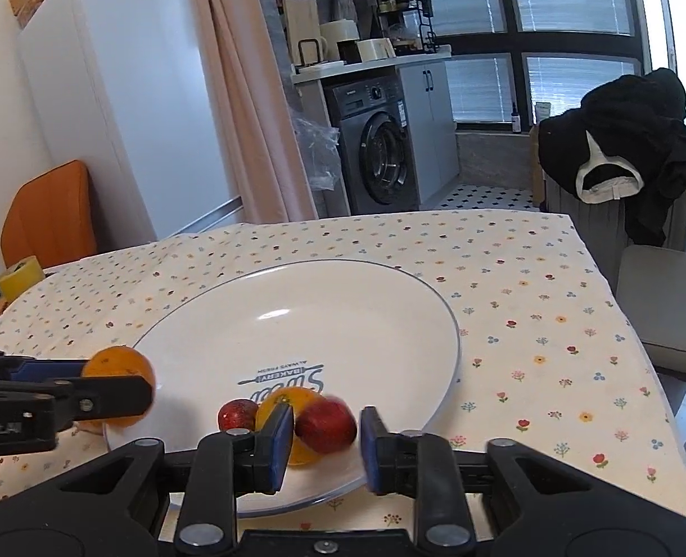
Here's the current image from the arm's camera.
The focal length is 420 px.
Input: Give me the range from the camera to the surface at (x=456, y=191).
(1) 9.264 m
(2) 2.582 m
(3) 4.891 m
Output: 2
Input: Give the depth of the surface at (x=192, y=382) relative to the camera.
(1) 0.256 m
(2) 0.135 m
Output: 1
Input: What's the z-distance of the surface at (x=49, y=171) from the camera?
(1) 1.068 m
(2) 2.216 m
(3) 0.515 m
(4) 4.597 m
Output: 1
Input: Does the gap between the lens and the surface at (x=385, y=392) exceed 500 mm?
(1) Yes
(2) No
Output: 2
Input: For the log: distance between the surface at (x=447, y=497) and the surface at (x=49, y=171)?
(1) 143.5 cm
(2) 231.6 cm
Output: 1
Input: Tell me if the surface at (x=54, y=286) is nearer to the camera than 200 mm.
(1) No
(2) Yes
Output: 1
